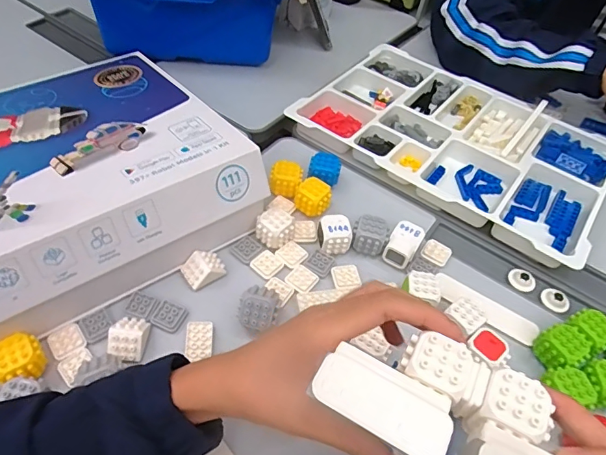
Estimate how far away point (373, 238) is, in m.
0.47
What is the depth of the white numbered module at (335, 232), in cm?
47.5
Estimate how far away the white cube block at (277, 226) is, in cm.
47.5
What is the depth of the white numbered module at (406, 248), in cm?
47.4
